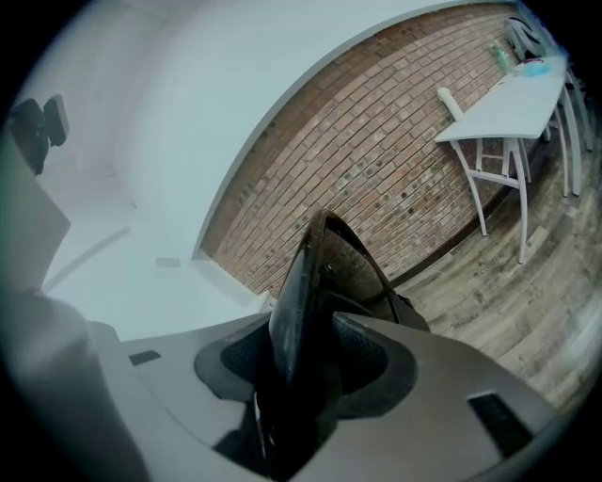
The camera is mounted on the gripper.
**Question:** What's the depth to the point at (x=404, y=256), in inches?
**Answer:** 33.9

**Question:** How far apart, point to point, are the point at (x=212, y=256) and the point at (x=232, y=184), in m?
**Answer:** 0.733

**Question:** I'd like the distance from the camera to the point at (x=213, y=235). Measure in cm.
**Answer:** 107.2

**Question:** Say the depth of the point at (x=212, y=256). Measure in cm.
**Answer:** 119.7

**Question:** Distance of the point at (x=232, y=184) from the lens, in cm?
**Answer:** 84.1

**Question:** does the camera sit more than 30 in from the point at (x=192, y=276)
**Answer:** Yes

